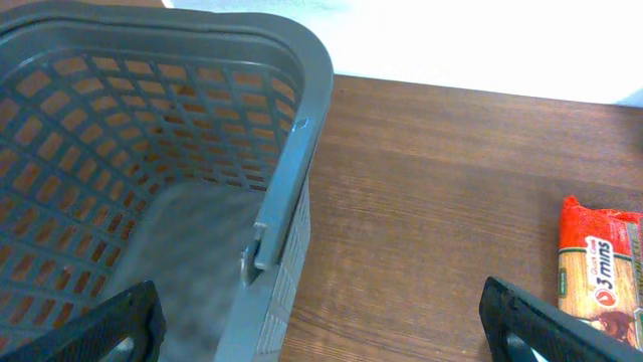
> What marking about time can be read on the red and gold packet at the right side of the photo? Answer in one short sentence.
The packet is marked "3 mins".
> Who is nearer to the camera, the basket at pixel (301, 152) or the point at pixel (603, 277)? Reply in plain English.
The closer one is the basket.
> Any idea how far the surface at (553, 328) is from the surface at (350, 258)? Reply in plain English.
Looks like 37 cm.
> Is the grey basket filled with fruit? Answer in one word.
No
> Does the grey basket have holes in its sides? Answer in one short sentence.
Yes, the basket's sides have rows of holes.
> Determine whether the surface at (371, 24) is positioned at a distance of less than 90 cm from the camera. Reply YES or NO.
YES
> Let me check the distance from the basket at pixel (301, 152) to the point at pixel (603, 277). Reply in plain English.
approx 38 cm
